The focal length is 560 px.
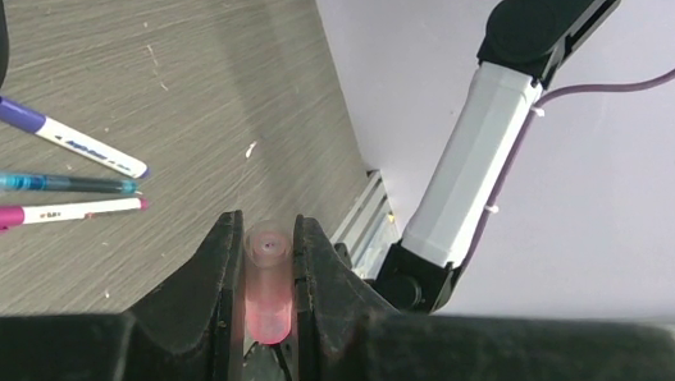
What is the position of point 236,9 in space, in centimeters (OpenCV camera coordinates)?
(-10.4, -18.6, 55.0)

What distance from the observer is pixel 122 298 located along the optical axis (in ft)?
1.19

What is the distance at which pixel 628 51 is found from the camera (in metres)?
0.70

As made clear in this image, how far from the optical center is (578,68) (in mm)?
723

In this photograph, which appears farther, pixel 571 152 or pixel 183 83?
pixel 571 152

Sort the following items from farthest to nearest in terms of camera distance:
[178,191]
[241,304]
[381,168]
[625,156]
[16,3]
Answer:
[381,168], [625,156], [178,191], [16,3], [241,304]

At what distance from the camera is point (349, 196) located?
75.6 centimetres

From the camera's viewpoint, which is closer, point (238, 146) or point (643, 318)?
point (238, 146)

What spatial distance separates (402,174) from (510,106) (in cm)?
34.1

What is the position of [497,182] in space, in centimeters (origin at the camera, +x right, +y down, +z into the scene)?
(15.2, -0.9, 55.4)

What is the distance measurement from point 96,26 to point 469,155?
0.34 m

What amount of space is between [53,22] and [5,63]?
7.0 cm

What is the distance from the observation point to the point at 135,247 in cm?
38.0

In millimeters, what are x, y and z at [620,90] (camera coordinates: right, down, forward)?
(349, -126, 722)

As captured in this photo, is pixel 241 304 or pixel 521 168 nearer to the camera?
pixel 241 304

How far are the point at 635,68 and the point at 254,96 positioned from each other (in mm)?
473

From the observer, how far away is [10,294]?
28.9cm

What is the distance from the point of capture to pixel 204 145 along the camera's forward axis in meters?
0.47

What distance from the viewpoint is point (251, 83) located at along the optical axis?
0.56 m

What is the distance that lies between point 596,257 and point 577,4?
1.441 ft

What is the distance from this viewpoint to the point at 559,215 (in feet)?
2.66

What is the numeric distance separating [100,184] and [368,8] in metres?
0.52

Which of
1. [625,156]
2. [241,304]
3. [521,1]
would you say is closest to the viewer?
[241,304]
